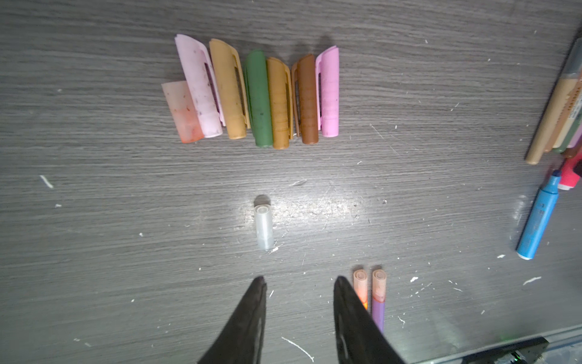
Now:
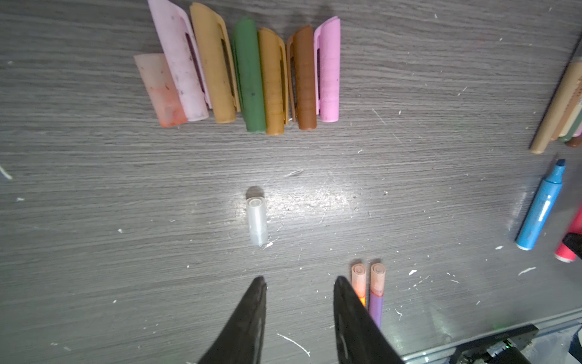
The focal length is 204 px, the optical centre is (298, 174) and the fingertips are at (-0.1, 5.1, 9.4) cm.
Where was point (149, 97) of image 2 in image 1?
[172, 117]
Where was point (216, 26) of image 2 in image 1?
[230, 57]
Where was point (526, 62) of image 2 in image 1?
[515, 79]
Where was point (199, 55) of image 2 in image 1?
[215, 81]
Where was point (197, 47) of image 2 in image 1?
[214, 74]
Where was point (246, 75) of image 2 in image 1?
[256, 97]
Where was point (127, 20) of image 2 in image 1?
[156, 54]
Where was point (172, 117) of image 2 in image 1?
[191, 134]
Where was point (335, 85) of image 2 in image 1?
[334, 104]
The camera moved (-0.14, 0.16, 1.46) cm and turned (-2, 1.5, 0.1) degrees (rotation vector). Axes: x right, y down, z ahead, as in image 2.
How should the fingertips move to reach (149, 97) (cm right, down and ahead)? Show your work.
Match in image 1: (172, 117)
Lens distortion: small
Without the rotation = (172, 117) rotated by (2, -1.5, -0.1) degrees = (163, 108)
Parallax in x = 163 - 149 = 14 px
Pixels from centre = 163 - 298 = -135 px
Depth = (focal length * move right - pixels from centre * move ahead) / parallax = (204 * (-0.14) - (-135) * 1.46) / 14 = (-28.56 - (-197.1)) / 14 = 168.54 / 14 = 12.0 cm
Right of the camera ≈ -8.8 cm
Down from the camera ≈ -4.2 cm
Offset = (right, down, depth) - fingertips = (-8.8, -4.2, 12.0) - (-0.1, 5.1, 9.4) = (-8.7, -9.3, 2.6) cm
Is that point where the fingertips would close? no
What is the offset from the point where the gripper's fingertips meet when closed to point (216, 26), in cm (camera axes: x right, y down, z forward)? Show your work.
Match in image 1: (230, 57)
Lens distortion: small
Without the rotation = (230, 57) rotated by (2, -1.5, -0.1) degrees = (222, 46)
Parallax in y = 46 - 26 = 20 px
Pixels from centre = 46 - 174 = -128 px
Depth = (focal length * move down - pixels from centre * move ahead) / parallax = (204 * 0.16 - (-128) * 1.46) / 20 = (32.64 - (-186.88)) / 20 = 219.52 / 20 = 11.0 cm
Right of the camera ≈ -4.5 cm
Down from the camera ≈ -7.5 cm
Offset = (right, down, depth) - fingertips = (-4.5, -7.5, 11.0) - (-0.1, 5.1, 9.4) = (-4.4, -12.6, 1.6) cm
Is that point where the fingertips would close? no
